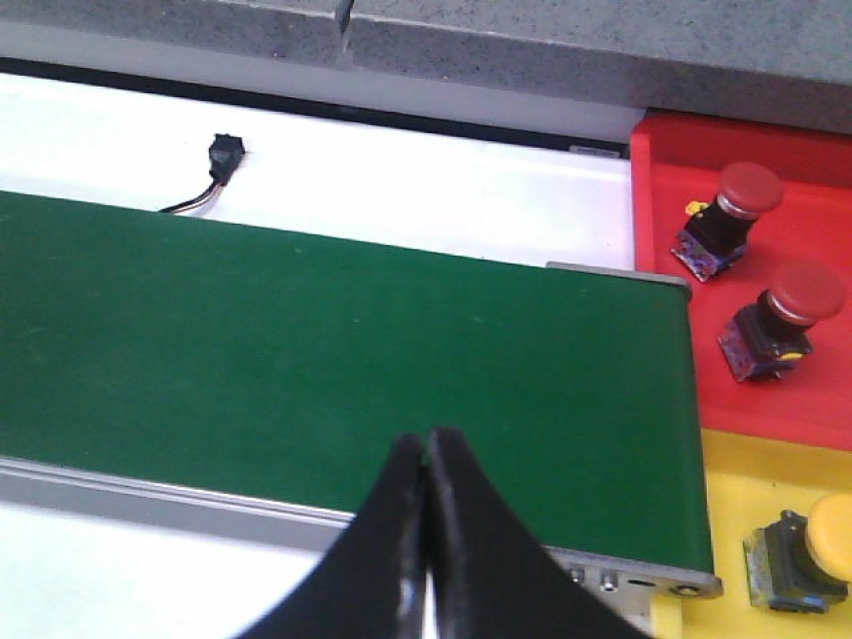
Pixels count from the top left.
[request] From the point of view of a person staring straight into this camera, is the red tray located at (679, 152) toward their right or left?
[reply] Left.
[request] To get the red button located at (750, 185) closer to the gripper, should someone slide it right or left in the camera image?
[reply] Left.
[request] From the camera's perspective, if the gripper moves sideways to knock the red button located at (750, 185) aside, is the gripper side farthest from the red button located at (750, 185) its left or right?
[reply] Left.
